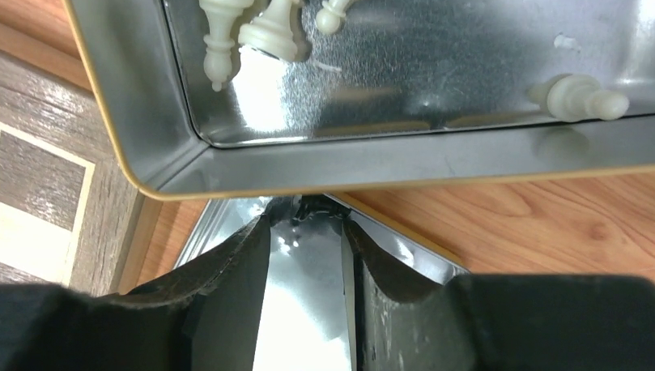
1. Please tell me whether the surface at <11, 176> or the surface at <157, 274> is farther from the camera.
(A) the surface at <157, 274>
(B) the surface at <11, 176>
(A)
2. Which is the more distant of the surface at <391, 163> and the surface at <419, 291>?
(A) the surface at <391, 163>
(B) the surface at <419, 291>
(A)
3. distance from camera to the surface at <495, 167>?
(A) 56 mm
(B) 116 mm
(B)
4. Which is further into the scene, the surface at <122, 233> or the surface at <531, 247>?
(A) the surface at <531, 247>
(B) the surface at <122, 233>
(A)
